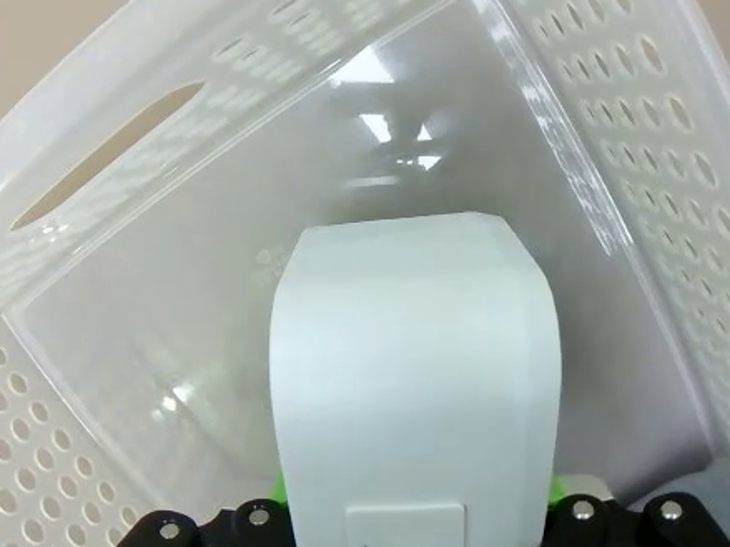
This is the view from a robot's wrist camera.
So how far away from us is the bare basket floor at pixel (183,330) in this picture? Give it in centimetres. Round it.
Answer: about 18 centimetres
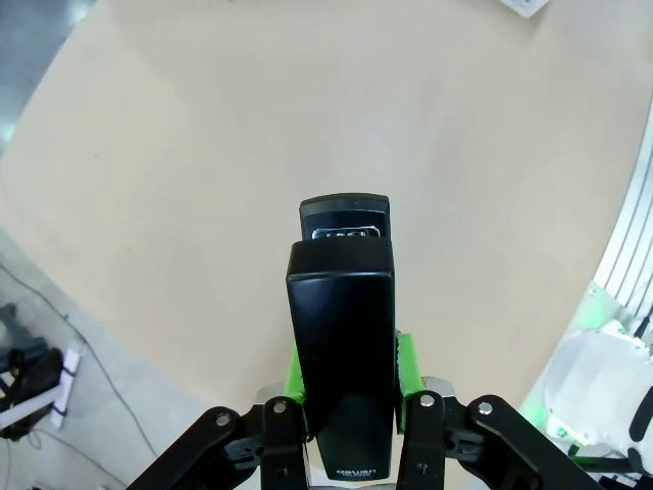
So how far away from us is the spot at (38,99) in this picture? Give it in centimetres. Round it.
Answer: about 30 centimetres
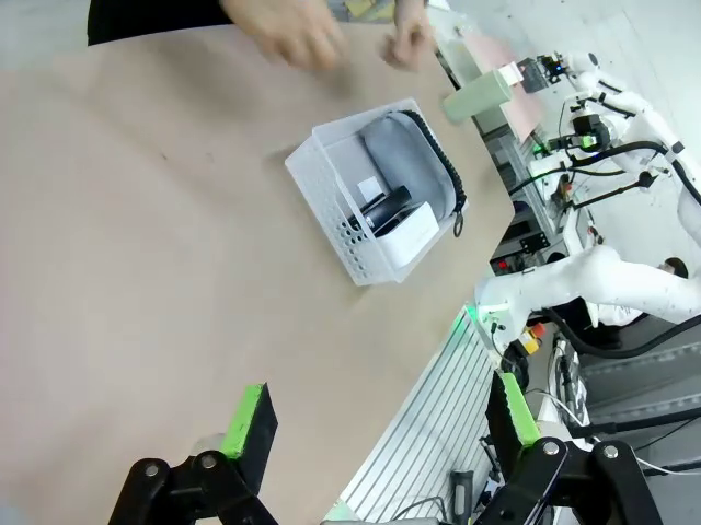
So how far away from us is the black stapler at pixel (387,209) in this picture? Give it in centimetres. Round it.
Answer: about 56 centimetres
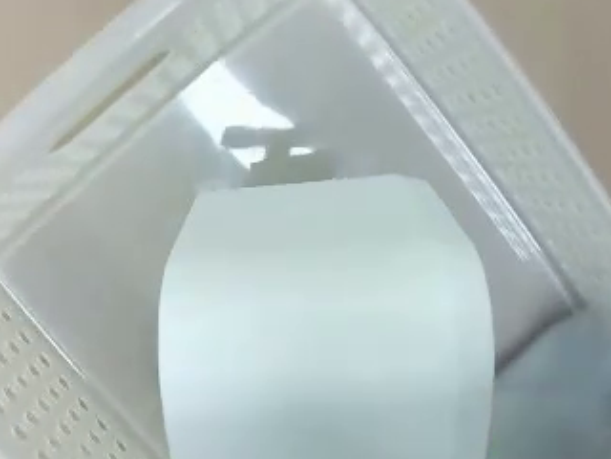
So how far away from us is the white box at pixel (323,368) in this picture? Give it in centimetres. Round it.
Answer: about 9 centimetres
